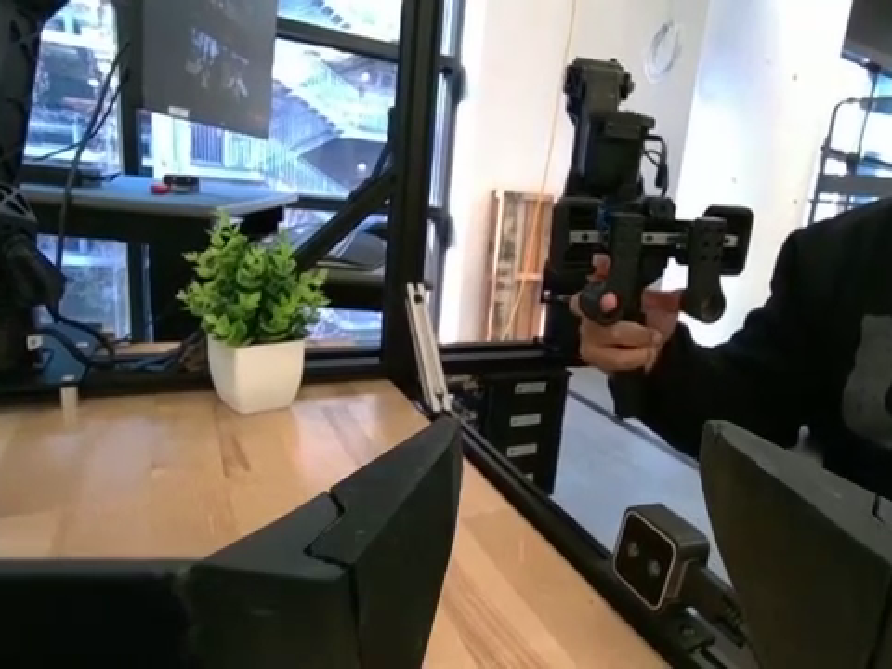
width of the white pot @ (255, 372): 8 centimetres.
